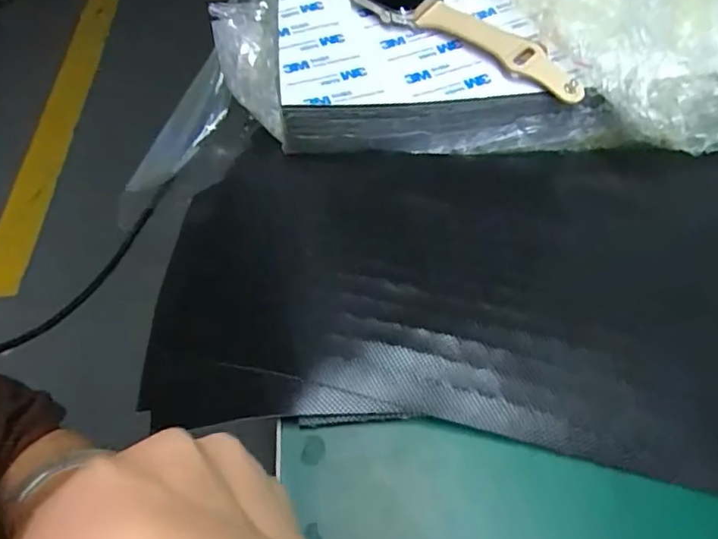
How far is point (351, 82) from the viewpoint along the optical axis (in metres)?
0.269

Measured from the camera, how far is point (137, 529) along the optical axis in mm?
92

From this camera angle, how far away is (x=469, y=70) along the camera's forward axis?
271mm

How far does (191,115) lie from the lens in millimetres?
392

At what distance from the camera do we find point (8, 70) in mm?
1535

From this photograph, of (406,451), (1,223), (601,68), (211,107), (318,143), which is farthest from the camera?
(1,223)

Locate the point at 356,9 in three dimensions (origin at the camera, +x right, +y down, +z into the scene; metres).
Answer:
(-0.001, -0.135, 0.295)

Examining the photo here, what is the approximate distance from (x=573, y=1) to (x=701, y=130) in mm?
82

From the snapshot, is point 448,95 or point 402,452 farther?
point 448,95

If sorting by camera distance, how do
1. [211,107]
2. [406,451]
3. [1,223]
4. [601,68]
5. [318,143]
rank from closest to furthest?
[406,451], [601,68], [318,143], [211,107], [1,223]

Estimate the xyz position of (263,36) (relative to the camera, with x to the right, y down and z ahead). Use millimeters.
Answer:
(-52, -126, 307)

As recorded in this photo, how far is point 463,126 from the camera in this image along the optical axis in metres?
0.278

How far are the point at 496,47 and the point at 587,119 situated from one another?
55 millimetres

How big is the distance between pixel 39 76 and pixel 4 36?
0.521 feet

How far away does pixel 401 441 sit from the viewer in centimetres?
22.3

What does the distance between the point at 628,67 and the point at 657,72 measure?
0.043 ft

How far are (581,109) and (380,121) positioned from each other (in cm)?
9.4

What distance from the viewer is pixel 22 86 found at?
154.2 centimetres

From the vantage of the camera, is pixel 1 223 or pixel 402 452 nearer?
pixel 402 452

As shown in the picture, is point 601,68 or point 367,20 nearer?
point 601,68

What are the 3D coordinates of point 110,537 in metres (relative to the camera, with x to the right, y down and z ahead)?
(-0.039, 0.042, 0.091)

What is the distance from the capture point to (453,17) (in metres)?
0.287

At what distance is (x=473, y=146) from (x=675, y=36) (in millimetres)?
97
